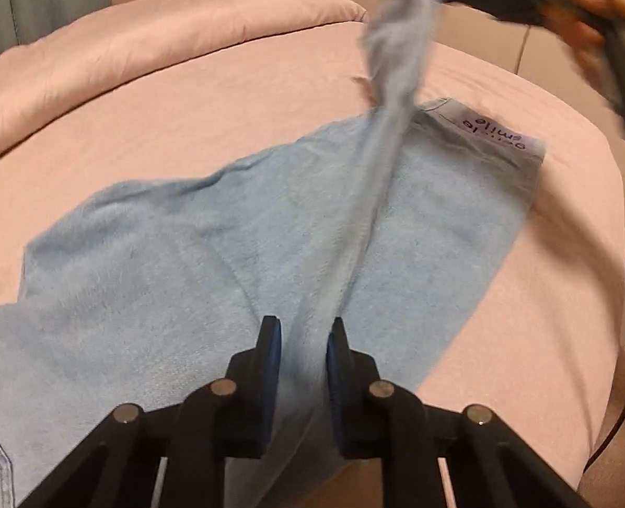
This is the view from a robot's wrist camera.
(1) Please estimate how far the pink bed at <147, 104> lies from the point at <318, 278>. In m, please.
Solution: Estimated: 0.342 m.
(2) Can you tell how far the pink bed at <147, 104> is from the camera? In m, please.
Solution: The depth is 0.340 m.
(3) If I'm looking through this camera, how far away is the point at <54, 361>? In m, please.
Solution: 0.125 m from the camera.
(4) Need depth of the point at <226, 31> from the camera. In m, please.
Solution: Approximately 0.454 m.
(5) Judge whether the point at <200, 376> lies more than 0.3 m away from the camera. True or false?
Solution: false
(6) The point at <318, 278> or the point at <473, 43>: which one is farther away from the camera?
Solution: I think the point at <473, 43>.
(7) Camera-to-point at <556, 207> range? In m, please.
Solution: 0.224 m, roughly.
